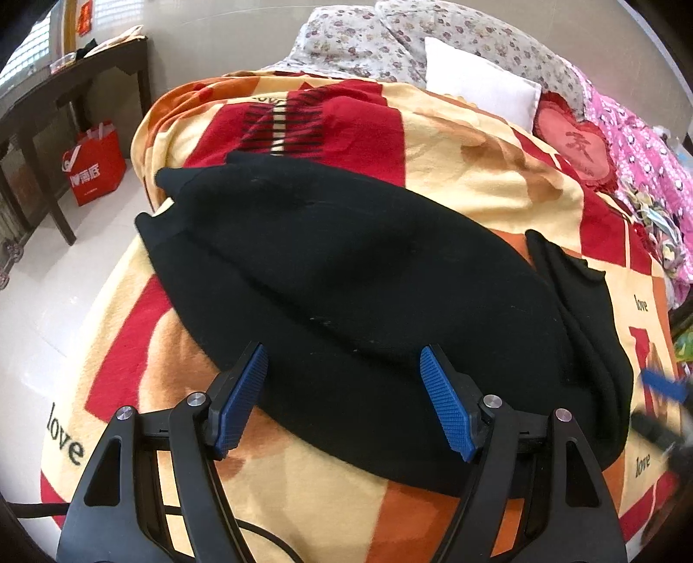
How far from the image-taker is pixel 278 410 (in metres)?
0.119

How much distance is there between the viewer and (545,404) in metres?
0.109

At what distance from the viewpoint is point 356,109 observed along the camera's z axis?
0.235 metres

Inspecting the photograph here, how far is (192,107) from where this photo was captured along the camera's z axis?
31.7 centimetres

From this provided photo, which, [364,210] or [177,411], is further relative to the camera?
[364,210]

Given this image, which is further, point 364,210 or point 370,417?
point 364,210

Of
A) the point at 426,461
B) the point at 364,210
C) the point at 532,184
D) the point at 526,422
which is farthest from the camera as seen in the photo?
the point at 532,184

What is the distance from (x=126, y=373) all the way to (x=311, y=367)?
119mm

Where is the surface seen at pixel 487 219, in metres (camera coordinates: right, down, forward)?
(0.141, -0.063, 0.230)

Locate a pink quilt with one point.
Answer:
[640, 143]

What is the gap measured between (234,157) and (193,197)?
0.083 metres

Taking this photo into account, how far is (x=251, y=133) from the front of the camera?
0.232 meters

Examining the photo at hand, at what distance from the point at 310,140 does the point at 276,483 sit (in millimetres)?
280

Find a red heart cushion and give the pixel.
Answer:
(576,143)

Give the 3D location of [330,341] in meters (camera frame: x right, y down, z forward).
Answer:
(-0.007, 0.029, 0.135)

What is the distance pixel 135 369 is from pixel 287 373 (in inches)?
3.93

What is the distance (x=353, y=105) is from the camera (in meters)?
0.237

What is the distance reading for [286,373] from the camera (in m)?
0.124

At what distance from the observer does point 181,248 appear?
0.154 metres

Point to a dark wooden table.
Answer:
[52,95]

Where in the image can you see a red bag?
(98, 162)
